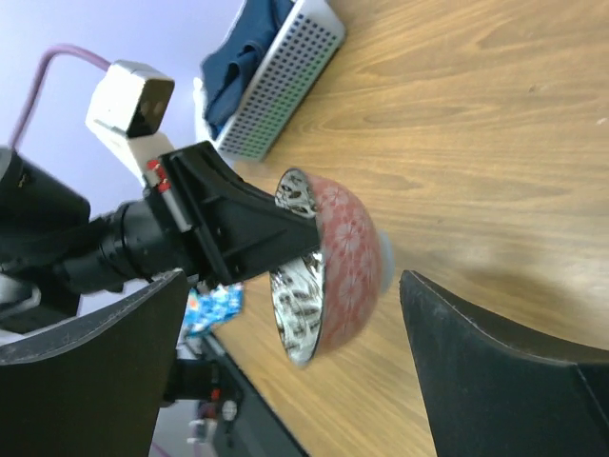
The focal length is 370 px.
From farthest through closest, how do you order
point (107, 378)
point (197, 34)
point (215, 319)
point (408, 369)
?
point (197, 34)
point (215, 319)
point (408, 369)
point (107, 378)

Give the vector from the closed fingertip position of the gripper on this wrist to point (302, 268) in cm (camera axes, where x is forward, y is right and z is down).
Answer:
(10.2, 0.3, 0.5)

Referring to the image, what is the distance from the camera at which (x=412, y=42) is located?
0.448 meters

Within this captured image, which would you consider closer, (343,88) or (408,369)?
(408,369)

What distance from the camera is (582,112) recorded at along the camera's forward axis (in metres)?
0.274

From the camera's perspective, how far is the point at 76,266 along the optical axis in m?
0.264

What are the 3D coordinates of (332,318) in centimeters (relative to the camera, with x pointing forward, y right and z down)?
(18.5, 1.3, 4.4)

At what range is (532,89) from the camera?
1.016ft

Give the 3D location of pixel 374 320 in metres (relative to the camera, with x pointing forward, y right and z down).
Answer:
(0.386, 0.070, 0.093)

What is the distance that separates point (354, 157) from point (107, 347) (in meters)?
0.425

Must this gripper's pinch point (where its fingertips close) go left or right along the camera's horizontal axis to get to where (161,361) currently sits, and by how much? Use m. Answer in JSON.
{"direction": "left", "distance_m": 0.042}

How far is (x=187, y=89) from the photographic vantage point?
2.577 ft

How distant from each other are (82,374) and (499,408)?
0.087 metres

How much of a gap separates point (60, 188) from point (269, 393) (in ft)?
1.225

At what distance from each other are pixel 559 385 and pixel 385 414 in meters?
0.327

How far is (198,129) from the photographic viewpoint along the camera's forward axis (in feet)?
2.422

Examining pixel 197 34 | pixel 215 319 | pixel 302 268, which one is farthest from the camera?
pixel 197 34

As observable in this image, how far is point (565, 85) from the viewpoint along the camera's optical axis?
0.288 metres

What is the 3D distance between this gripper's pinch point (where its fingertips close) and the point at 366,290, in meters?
0.058

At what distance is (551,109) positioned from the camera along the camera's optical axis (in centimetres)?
29.3

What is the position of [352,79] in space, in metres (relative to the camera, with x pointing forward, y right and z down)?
(0.530, 0.065, -0.215)

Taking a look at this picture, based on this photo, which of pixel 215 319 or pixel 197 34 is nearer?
pixel 215 319

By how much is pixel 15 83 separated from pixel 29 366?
783 millimetres

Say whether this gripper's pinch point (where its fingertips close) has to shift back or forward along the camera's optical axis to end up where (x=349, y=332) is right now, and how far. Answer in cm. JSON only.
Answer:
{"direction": "forward", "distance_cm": 4.6}

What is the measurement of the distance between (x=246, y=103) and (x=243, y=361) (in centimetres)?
39.8

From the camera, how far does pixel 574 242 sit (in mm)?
257

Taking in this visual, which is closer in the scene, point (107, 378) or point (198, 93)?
point (107, 378)
